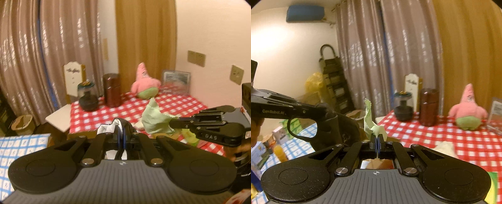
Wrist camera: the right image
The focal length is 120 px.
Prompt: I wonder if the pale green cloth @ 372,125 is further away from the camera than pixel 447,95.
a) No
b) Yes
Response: a

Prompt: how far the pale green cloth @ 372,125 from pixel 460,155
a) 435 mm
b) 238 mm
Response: a

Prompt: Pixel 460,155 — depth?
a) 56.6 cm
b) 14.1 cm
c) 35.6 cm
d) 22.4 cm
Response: c

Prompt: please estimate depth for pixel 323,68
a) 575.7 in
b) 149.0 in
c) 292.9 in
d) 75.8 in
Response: d

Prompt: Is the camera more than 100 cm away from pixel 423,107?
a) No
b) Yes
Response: a

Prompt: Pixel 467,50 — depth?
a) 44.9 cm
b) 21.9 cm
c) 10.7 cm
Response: a

